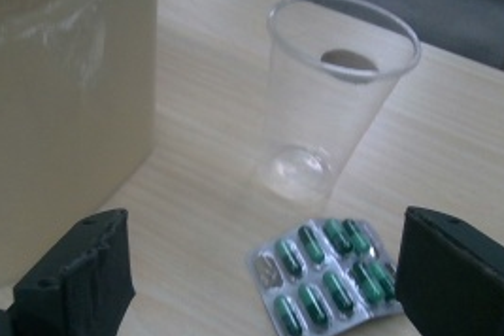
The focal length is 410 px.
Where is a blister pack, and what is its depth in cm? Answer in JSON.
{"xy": [321, 268], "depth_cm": 19.9}
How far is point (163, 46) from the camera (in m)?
0.330
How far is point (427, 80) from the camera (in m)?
0.338
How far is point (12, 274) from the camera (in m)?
0.191
